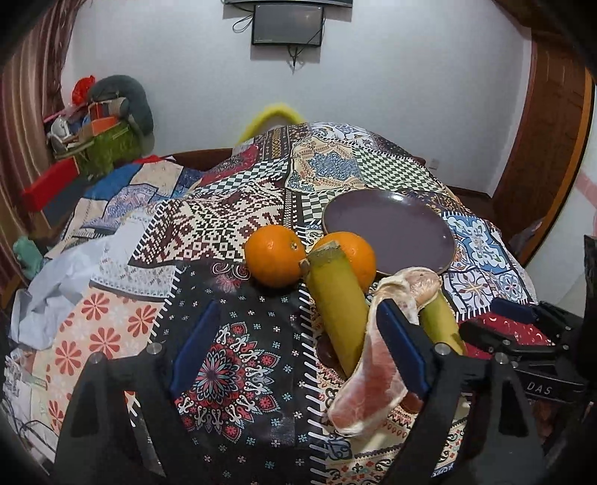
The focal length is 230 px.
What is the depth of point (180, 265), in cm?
23.3
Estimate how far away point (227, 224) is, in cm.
26.9
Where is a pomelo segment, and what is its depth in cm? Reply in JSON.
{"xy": [373, 388], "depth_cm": 11.5}
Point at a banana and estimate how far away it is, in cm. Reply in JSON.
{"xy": [337, 302], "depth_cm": 14.7}
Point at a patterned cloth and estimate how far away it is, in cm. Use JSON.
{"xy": [231, 366], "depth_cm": 14.8}
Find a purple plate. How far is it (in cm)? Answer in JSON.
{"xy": [392, 227], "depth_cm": 31.6}
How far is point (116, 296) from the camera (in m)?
0.200
